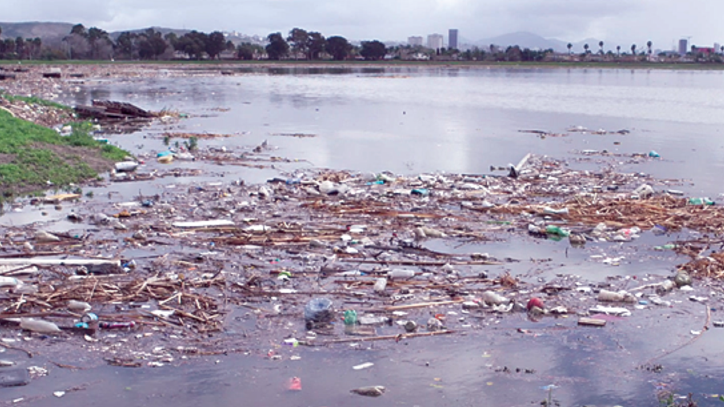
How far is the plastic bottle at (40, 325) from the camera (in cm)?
629.7
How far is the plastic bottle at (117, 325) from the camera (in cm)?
645.7
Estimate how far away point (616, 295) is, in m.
7.58
